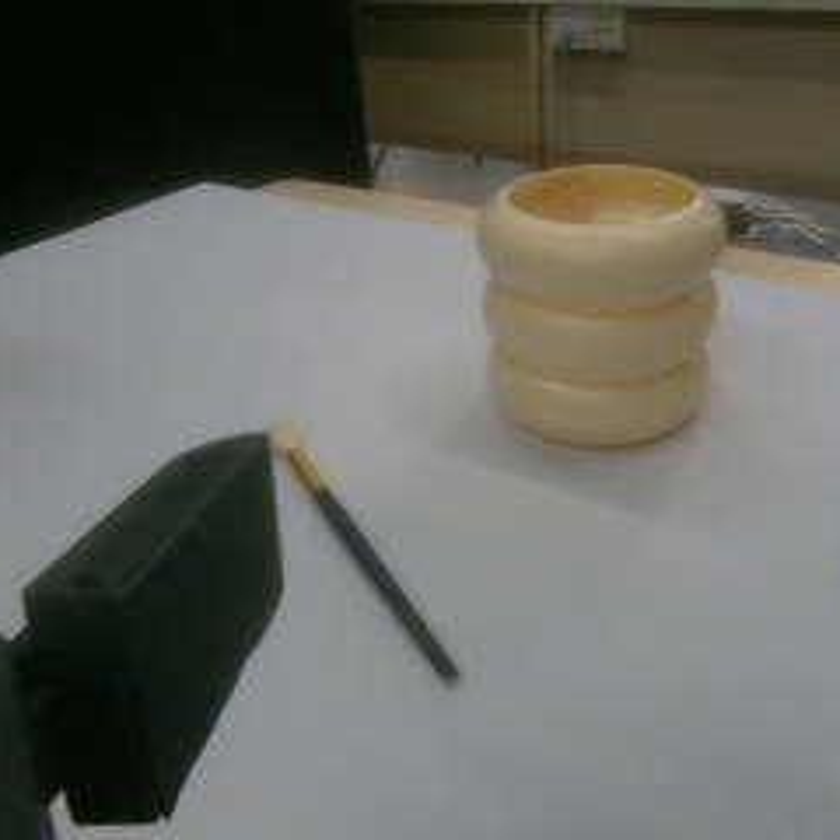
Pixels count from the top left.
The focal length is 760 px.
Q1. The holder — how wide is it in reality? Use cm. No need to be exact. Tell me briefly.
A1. Approximately 10 centimetres.

